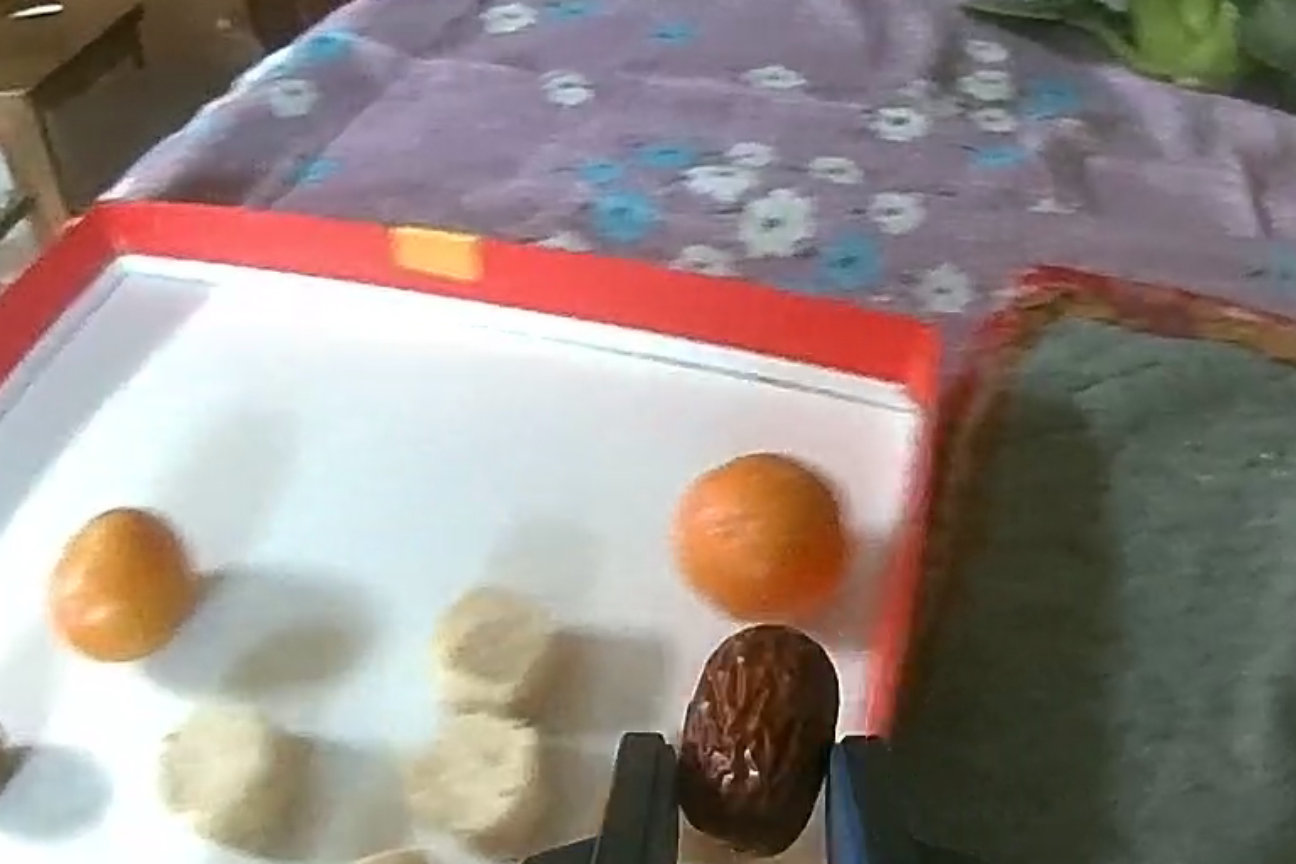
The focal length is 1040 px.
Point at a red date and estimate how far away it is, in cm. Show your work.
Pixel: (760, 734)
Edge pixels: (730, 850), (783, 627)
Size in the image = √((783 − 730)² + (850 − 627)²) = 229 px
True size ≈ 2.8 cm
Distance from the camera = focal length × true size / size in the image = 1040 × 2.8 / 229 = 12.7 cm
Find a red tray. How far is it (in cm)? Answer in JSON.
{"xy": [574, 279], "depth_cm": 25.9}
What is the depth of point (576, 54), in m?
0.39
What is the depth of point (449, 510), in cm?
23.0
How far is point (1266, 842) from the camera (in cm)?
19.0
